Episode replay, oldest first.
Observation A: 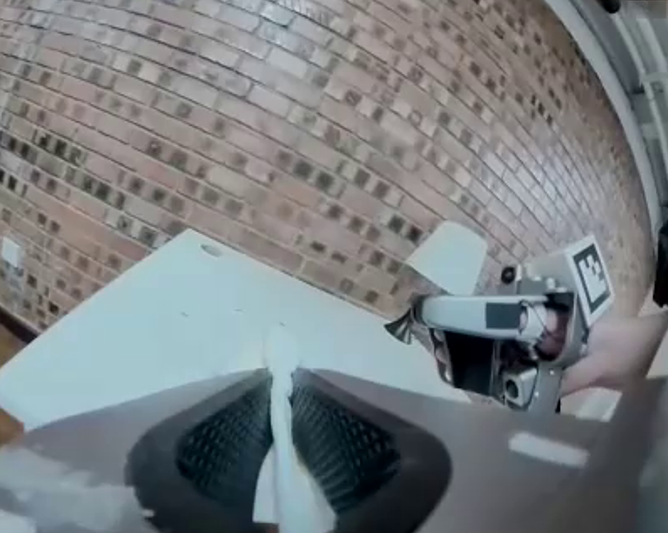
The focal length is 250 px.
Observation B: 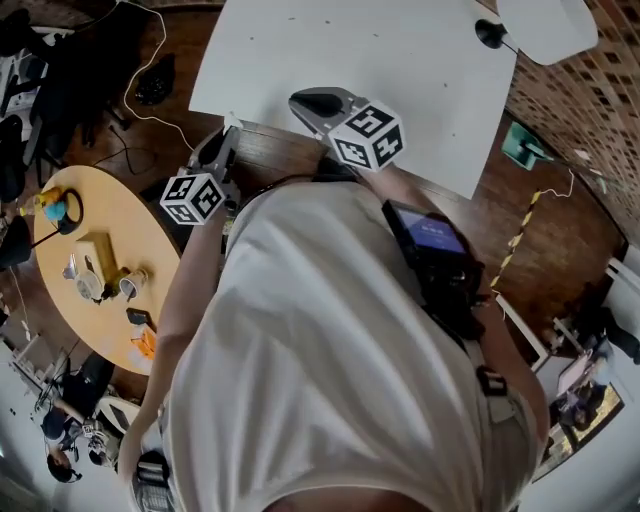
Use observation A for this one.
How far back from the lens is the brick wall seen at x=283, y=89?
Approximately 57.8cm
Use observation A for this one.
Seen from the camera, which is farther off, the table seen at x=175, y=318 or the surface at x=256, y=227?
The surface at x=256, y=227
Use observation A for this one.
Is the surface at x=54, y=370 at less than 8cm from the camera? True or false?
False
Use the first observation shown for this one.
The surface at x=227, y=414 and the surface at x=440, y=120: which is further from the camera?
The surface at x=440, y=120
